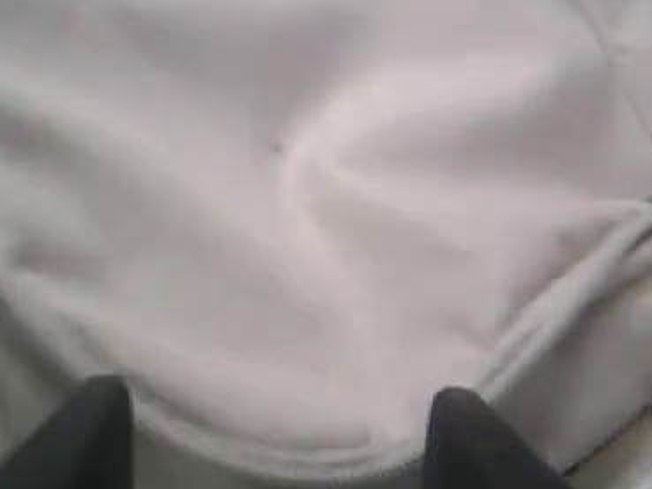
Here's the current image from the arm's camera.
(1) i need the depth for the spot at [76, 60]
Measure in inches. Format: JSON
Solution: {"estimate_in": 10.8}
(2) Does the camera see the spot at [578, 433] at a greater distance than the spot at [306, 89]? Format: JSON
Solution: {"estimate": false}
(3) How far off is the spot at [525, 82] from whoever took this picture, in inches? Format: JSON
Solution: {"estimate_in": 11.8}
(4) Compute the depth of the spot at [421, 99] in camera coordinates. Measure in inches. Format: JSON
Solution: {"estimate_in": 11.5}
